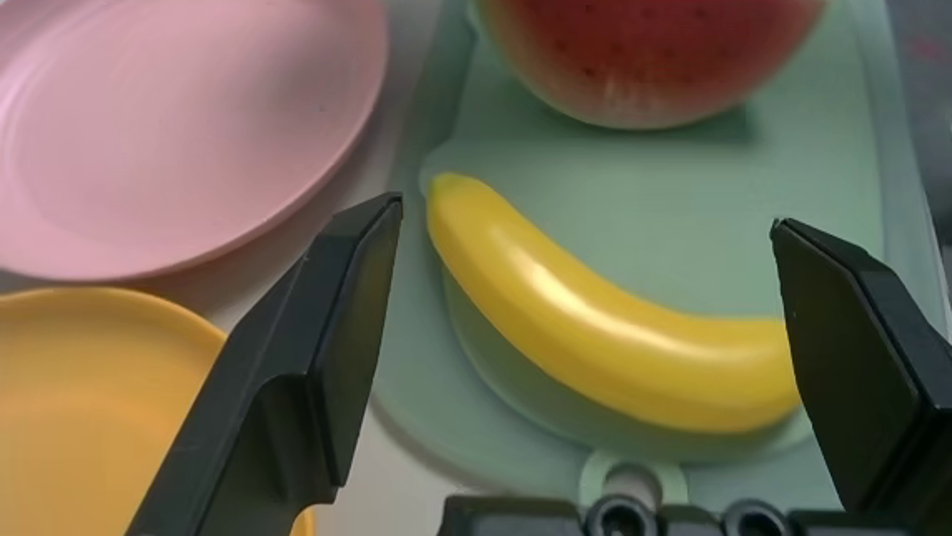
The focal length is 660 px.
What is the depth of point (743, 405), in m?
0.205
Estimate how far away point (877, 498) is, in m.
0.087
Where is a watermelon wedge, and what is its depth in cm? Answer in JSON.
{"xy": [619, 54], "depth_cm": 25.7}
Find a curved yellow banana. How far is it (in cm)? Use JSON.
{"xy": [668, 367], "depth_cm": 20.5}
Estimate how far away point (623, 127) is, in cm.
27.9
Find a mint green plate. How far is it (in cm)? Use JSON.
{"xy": [668, 212], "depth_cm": 26.8}
